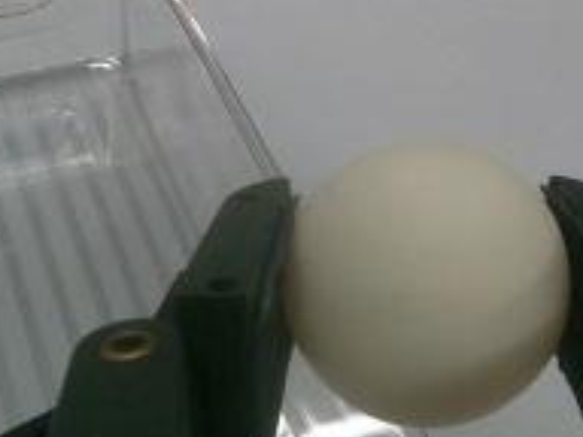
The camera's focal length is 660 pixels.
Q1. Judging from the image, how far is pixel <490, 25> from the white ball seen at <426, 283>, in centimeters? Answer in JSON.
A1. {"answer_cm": 28.3}

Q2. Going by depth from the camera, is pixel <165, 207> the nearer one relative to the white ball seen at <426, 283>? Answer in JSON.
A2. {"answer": false}

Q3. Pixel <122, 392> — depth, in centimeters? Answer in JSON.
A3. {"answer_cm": 6.4}

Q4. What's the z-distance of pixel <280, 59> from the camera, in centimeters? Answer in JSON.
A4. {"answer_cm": 28.2}

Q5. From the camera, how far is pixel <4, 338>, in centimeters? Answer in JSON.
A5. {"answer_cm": 20.1}

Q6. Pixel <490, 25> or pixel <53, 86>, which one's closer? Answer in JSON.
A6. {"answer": "pixel <53, 86>"}

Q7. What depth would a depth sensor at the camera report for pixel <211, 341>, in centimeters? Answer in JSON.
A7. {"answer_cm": 7.4}

